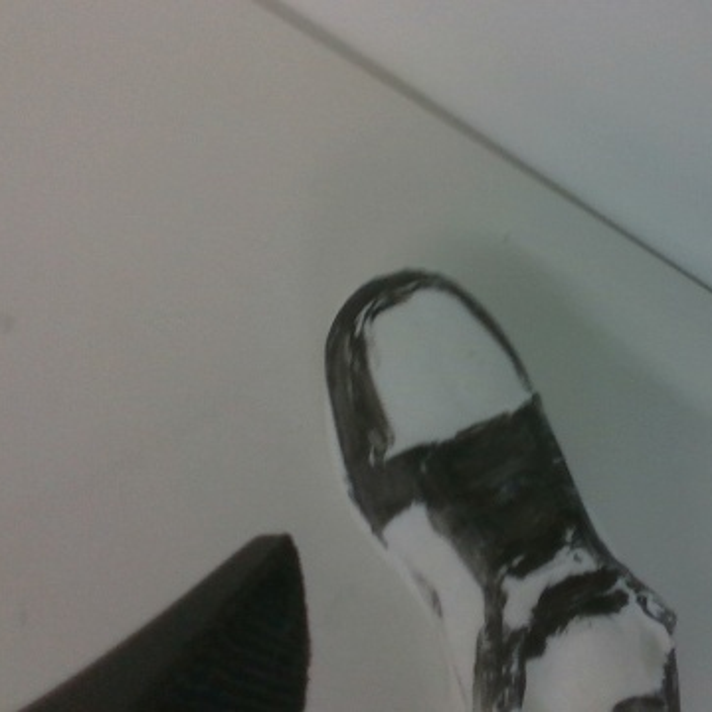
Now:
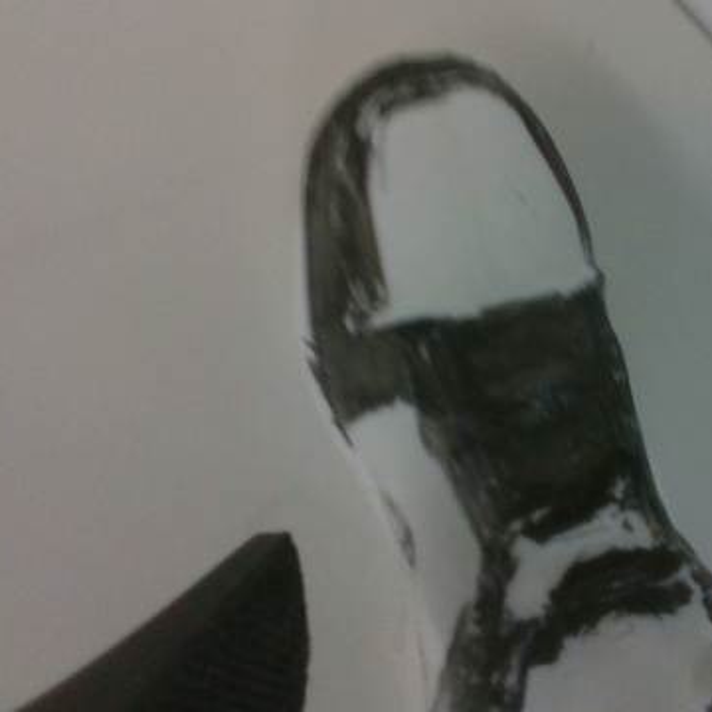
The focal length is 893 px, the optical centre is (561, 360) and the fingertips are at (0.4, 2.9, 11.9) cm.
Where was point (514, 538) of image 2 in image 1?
[503, 579]
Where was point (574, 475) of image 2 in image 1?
[537, 531]
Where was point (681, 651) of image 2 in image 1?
[628, 636]
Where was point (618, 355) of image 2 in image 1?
[555, 446]
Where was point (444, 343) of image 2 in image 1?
[435, 459]
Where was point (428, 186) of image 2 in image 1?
[408, 359]
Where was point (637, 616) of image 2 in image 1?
[593, 616]
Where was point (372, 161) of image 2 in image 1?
[368, 349]
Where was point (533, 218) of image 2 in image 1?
[481, 366]
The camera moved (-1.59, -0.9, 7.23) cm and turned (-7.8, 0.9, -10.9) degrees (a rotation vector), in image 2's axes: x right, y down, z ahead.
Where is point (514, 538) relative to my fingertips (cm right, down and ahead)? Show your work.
In image 1: (503, 579)
Lens distortion: small
With the camera's turn undone = (503, 579) rotated by (7.8, -0.9, 10.9) degrees = (462, 439)
Disparity in y = 439 - 538 = -99 px
Pixels from centre = 439 - 360 = 79 px
Depth = (focal length · move down - pixels from centre · move ahead) / disparity = (893 · (-0.9) - 79 · 7.23) / (-99) = (-803.7 - 571.17) / (-99) = -1374.87 / (-99) = 13.9 cm
Right of the camera = (x - centre x) · depth / focal length = (514 - 561) · 13.9 / 893 = -0.7 cm
Down from the camera = (y - centre y) · depth / focal length = (538 - 360) · 13.9 / 893 = 2.8 cm
Offset = (right, down, depth) - fingertips = (-0.7, 2.8, 13.9) - (0.4, 2.9, 11.9) = (-1.1, -0.1, 2.0) cm
If I closed now, would that point be between the fingertips? no
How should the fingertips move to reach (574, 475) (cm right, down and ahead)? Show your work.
In image 1: (537, 531)
Lens distortion: small
With the camera's turn undone = (537, 531) rotated by (7.8, -0.9, 10.9) degrees = (504, 399)
Disparity in y = 399 - 475 = -76 px
Pixels from centre = 399 - 360 = 39 px
Depth = (focal length · move down - pixels from centre · move ahead) / disparity = (893 · (-0.9) - 39 · 7.23) / (-76) = (-803.7 - 281.97) / (-76) = -1085.67 / (-76) = 14.3 cm
Right of the camera = (x - centre x) · depth / focal length = (574 - 561) · 14.3 / 893 = 0.2 cm
Down from the camera = (y - centre y) · depth / focal length = (475 - 360) · 14.3 / 893 = 1.8 cm
Offset = (right, down, depth) - fingertips = (0.2, 1.8, 14.3) - (0.4, 2.9, 11.9) = (-0.2, -1.1, 2.4) cm
If I closed now, would that point be between the fingertips? no
